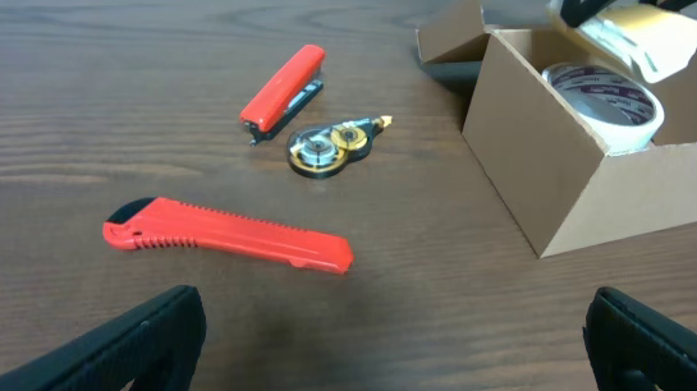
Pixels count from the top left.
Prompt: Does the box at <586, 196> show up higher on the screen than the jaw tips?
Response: yes

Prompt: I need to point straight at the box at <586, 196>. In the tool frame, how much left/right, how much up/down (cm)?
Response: right 11.2; down 5.0

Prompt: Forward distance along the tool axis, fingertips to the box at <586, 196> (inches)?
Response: 5.3

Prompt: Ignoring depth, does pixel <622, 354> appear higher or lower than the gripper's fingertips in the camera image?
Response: lower

